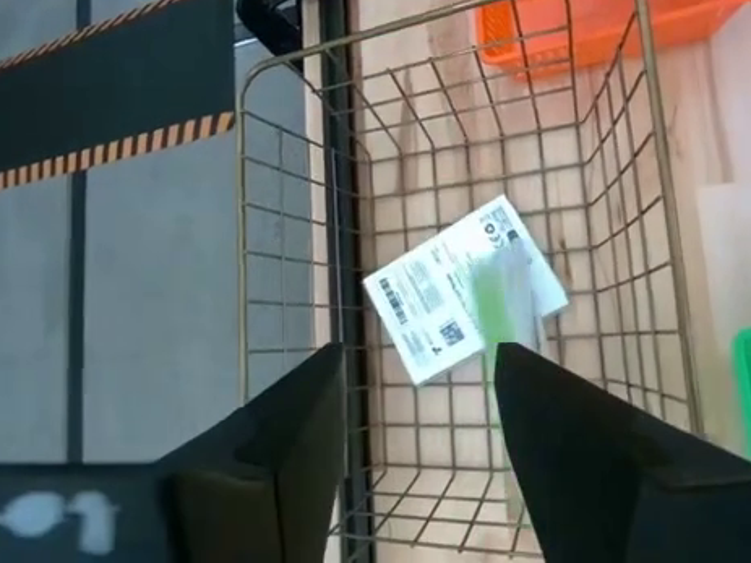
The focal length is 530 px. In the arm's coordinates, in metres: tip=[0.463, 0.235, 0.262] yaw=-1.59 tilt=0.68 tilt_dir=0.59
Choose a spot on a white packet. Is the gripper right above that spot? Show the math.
White packet: pixel (467, 287)
Going straight down, the gripper lands at: (563, 375)
Error right in the picture: about -0.054 m
Error up in the picture: about 0.057 m
Picture right, in the arm's axes = (cos(yaw), sin(yaw)) = (cos(-1.59), sin(-1.59)) = (-0.019, -1.000)
Picture up, in the arm's axes = (-sin(yaw), cos(yaw)) = (1.000, -0.019)
Move = error right * picture right + error up * picture up = -0.054 * (-0.019, -1.000) + 0.057 * (1.000, -0.019) = (0.058, 0.053) m
Goal = tip + move = (0.463, 0.235) + (0.058, 0.053) = (0.521, 0.288) m
Length of the move = sqrt(0.058^2 + 0.053^2) = 0.079 m
Lined up (within 0.02 m)? 0.079 >= 0.02, so no
